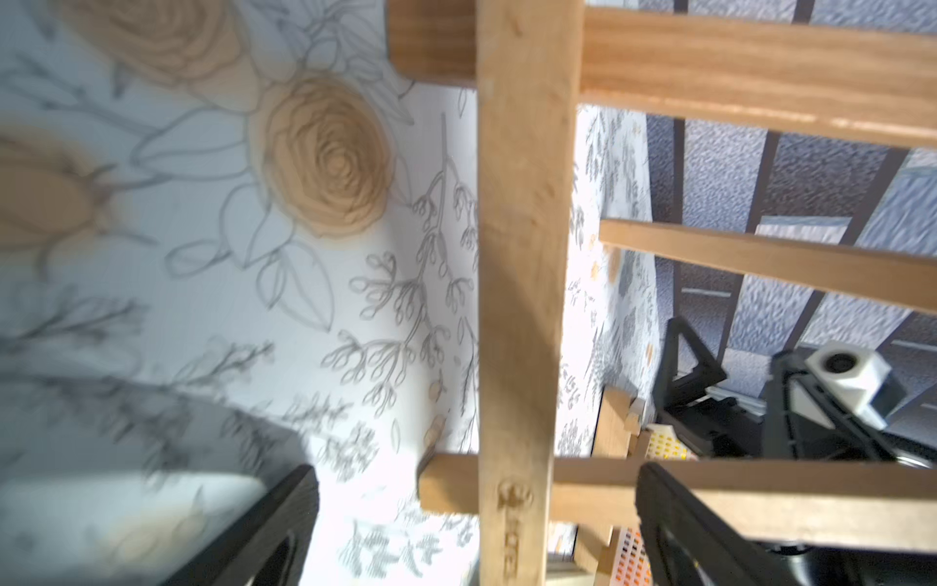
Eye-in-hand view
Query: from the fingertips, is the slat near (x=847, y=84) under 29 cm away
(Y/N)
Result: Y
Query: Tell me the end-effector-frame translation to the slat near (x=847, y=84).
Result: 8.6 cm right / 9.4 cm up / 2.5 cm forward
